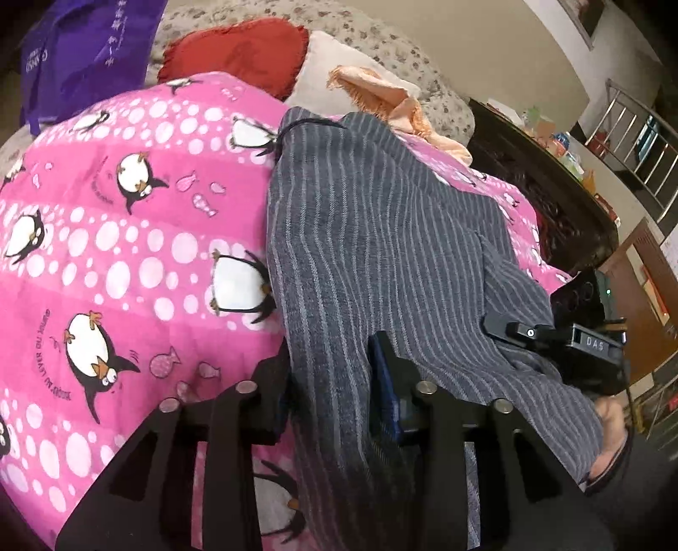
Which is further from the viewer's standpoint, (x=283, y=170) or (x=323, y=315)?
(x=283, y=170)

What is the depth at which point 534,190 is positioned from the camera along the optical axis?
30.60 inches

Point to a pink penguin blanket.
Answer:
[119,237]

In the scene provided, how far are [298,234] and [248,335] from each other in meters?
0.059

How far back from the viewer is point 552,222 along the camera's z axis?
2.332ft

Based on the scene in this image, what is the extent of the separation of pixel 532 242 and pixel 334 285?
1.800ft

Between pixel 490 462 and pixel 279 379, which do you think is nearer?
pixel 490 462

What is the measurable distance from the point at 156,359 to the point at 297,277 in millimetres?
83

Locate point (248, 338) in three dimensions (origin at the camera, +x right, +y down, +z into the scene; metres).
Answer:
(-0.045, 0.032, 0.130)

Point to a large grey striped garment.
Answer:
(382, 237)

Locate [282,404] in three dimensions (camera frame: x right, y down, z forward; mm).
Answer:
(-18, 42, 78)

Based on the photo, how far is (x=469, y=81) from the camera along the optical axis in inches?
37.10

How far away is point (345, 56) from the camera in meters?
0.550

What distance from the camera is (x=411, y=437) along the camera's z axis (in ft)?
0.208

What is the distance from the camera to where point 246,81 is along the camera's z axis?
513mm

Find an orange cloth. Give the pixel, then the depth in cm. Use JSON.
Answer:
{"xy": [390, 98], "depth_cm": 55.9}

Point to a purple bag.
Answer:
(85, 51)

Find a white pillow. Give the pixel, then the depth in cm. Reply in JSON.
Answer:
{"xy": [315, 73], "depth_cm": 55.7}

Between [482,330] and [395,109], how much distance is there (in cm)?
63.9

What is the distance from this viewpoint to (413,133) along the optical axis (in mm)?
620

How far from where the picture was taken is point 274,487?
8.8cm

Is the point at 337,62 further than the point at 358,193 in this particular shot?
Yes

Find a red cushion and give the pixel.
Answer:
[237, 55]
